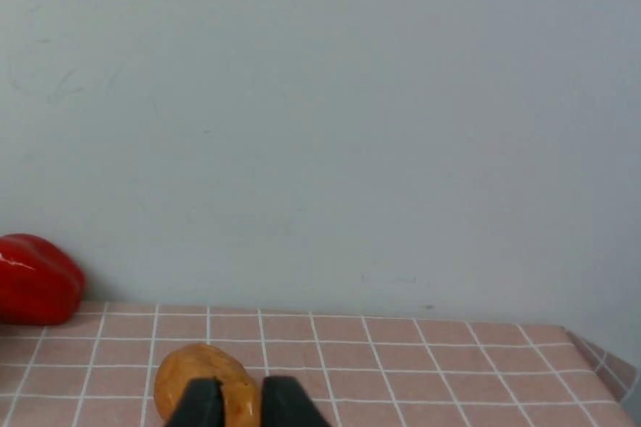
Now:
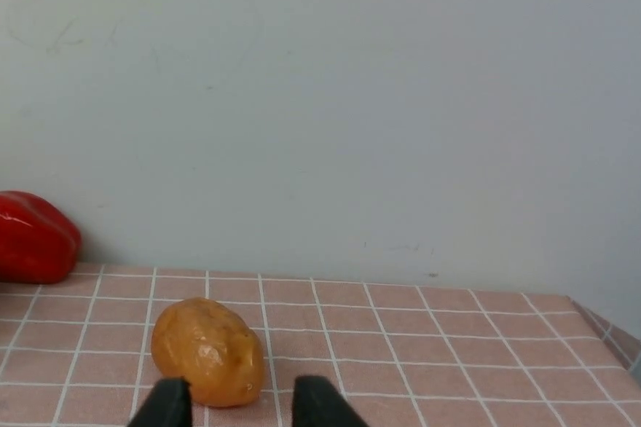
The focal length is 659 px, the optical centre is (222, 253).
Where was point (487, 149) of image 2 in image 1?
[480, 187]
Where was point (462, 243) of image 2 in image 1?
[457, 276]
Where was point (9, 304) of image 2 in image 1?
[15, 348]
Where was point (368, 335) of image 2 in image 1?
[367, 373]
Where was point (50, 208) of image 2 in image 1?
[54, 251]
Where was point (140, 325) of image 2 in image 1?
[143, 367]
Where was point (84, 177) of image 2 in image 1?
[87, 220]
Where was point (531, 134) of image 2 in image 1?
[522, 171]
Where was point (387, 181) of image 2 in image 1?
[382, 218]
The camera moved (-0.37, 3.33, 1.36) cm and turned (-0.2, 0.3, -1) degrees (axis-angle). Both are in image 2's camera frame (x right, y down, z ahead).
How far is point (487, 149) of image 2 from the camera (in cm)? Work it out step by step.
Match in image 1: (480, 187)
Lens distortion: small
With the camera's turn undone = (480, 187) rotated by (0.2, -0.3, 1) degrees = (477, 189)
Disparity in y = 189 − 149 = 40 px
Pixels from centre = 189 − 253 = -64 px
Depth = (focal length × move down − pixels from centre × move ahead) / disparity = (659 × 3.33 − (-64) × 1.36) / 40 = (2194.47 − (-87.04)) / 40 = 2281.51 / 40 = 57.0 cm
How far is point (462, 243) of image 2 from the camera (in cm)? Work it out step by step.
Match in image 1: (457, 276)
Lens distortion: small
With the camera's turn undone = (457, 276) rotated by (0.2, -0.3, 1) degrees = (453, 278)
Disparity in y = 278 − 243 = 35 px
Pixels from centre = 278 − 253 = 25 px
Depth = (focal length × move down − pixels from centre × move ahead) / disparity = (659 × 3.33 − 25 × 1.36) / 35 = (2194.47 − 34) / 35 = 2160.47 / 35 = 61.7 cm
